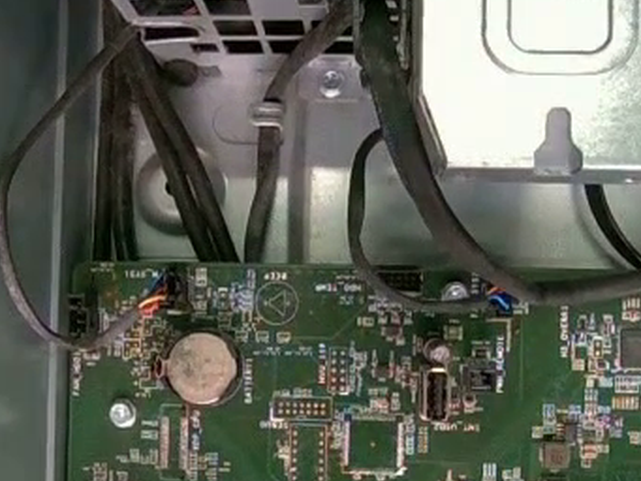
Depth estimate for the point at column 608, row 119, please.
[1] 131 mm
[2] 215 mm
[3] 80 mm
[1]

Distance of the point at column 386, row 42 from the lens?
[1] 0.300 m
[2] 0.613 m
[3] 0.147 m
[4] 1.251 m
[3]

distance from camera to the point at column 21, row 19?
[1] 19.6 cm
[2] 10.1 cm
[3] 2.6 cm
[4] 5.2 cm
[1]

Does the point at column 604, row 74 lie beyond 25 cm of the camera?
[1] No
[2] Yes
[1]

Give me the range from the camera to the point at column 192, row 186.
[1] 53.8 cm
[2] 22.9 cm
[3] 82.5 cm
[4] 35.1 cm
[2]

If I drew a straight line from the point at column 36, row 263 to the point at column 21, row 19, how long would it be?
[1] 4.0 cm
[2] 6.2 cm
[2]

